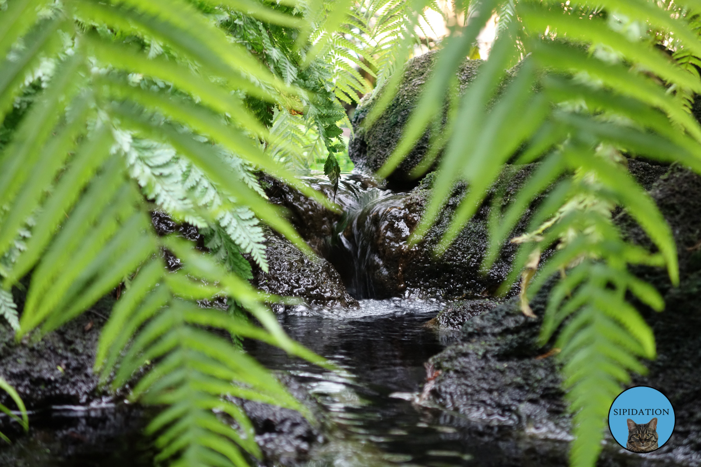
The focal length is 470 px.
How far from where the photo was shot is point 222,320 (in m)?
0.33

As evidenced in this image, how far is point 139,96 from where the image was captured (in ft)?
1.04

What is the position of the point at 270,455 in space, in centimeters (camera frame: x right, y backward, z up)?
(-18, -105, -50)

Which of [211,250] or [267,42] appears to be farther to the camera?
[267,42]

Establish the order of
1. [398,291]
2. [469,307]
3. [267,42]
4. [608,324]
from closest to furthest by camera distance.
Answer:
[608,324] → [267,42] → [469,307] → [398,291]

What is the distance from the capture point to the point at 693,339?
1.14 meters

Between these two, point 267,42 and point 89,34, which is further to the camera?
point 267,42

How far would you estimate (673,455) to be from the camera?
3.42 ft

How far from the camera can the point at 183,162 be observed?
3.71ft

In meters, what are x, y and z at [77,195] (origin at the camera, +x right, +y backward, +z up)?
(-0.19, -0.32, 0.03)

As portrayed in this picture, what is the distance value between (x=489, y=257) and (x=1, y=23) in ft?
1.31

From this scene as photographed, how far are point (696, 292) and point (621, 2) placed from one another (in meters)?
1.08

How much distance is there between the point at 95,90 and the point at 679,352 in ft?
4.40

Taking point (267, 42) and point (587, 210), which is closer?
point (587, 210)

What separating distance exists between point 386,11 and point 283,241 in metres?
3.24

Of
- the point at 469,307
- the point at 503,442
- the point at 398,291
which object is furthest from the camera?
the point at 398,291

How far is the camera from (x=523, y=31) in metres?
0.29

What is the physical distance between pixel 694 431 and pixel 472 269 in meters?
2.73

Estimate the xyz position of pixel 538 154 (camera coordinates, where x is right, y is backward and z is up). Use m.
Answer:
(0.12, -0.29, 0.05)

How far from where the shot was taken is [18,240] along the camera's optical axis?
112cm

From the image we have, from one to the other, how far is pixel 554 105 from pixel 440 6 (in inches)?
13.0

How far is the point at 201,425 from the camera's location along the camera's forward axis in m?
0.33

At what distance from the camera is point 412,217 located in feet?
13.5
